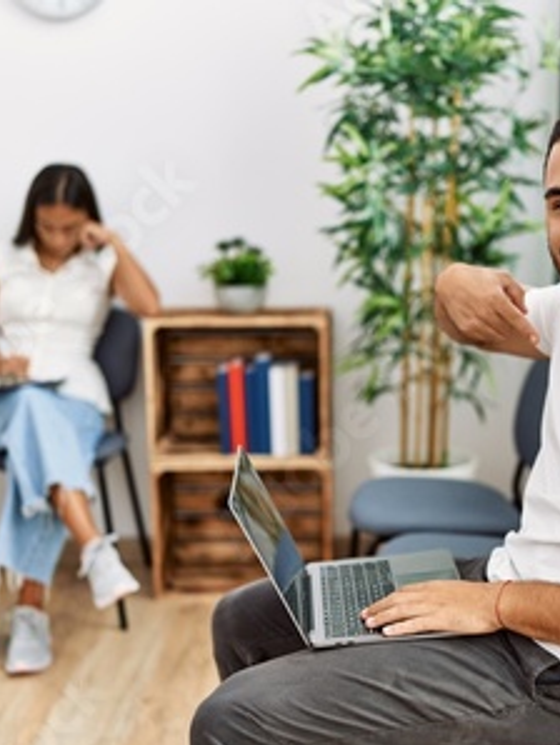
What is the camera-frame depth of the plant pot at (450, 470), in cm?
313.6
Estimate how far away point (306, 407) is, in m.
3.289
